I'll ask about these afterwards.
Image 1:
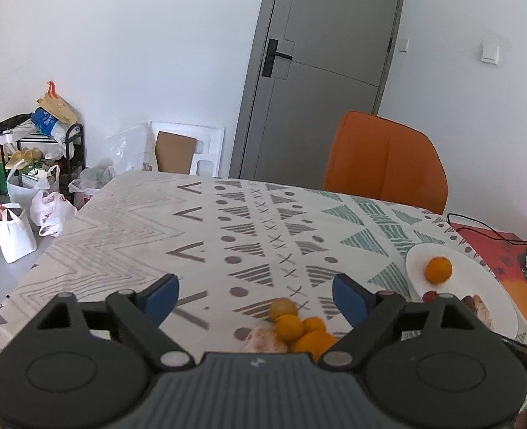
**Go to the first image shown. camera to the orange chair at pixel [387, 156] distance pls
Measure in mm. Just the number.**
821

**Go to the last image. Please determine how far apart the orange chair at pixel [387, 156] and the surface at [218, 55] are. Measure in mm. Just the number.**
1133

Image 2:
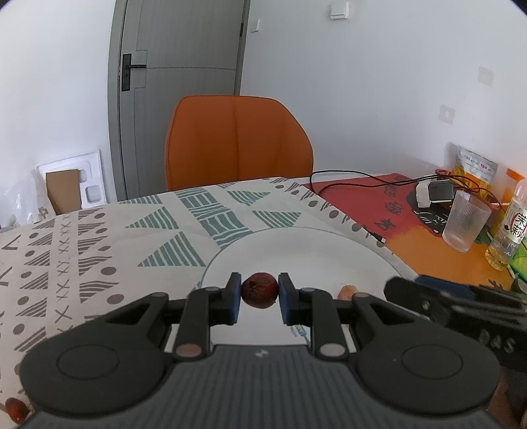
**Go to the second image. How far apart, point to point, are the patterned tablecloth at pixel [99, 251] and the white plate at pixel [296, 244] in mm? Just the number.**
248

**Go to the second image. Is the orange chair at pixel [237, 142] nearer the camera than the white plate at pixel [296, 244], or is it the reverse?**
white plate

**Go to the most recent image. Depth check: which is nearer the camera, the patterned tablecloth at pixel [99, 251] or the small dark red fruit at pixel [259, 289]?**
small dark red fruit

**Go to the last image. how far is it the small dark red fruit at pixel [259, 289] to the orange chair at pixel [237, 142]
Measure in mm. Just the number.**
663

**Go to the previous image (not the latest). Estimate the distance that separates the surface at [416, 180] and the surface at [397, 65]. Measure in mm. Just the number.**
1091

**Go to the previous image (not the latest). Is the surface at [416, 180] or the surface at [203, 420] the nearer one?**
surface at [203, 420]

